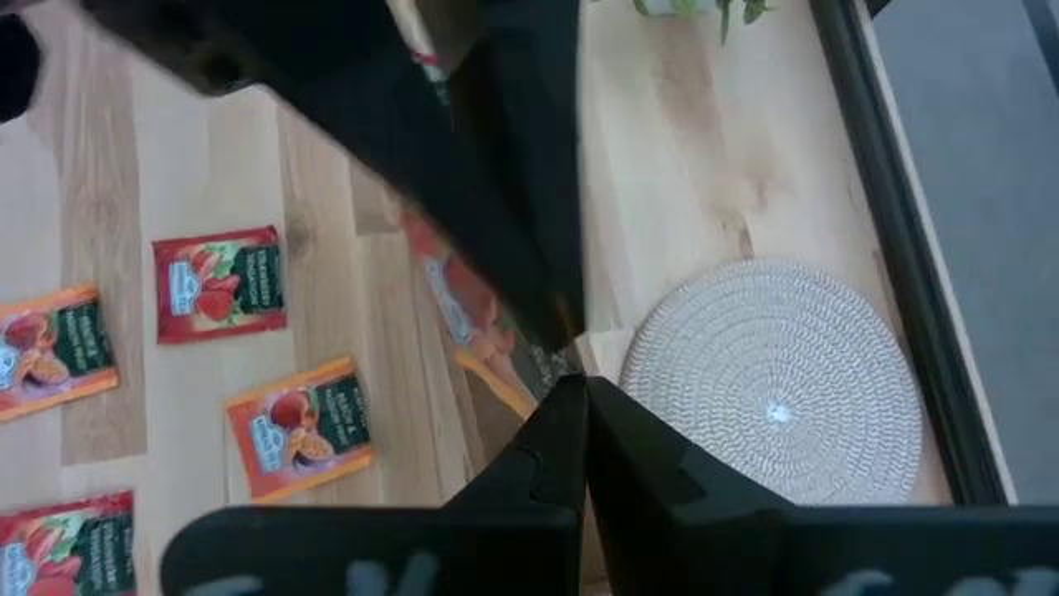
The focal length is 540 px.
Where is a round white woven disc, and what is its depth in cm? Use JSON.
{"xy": [766, 366], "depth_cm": 34.5}
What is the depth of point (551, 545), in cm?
3.6
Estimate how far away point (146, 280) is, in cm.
32.6
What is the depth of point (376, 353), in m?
0.33
